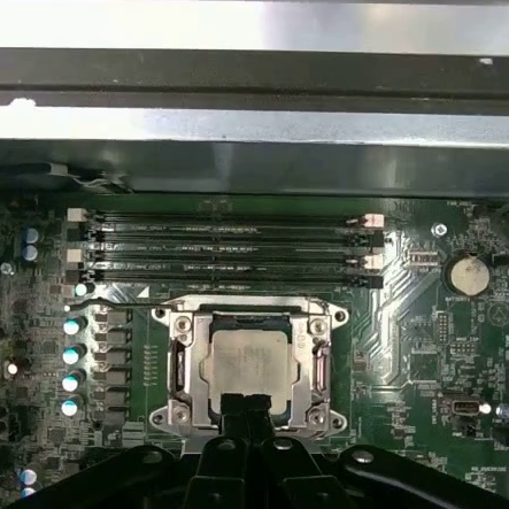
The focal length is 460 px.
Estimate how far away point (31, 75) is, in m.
0.092
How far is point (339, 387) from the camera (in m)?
0.238
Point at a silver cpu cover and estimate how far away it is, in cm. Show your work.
Position in the image: (236, 345)
Edges: (170, 365), (329, 367)
Apparent span = sqrt((329 - 170)^2 + (367 - 365)^2) = 159 px
Real span ≈ 8.2 cm
Depth = focal length * real span / apparent span = 460 * 8.2 / 159 = 23.7 cm
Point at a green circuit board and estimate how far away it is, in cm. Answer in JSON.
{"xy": [422, 347], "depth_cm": 23.8}
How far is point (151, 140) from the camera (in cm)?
9.4
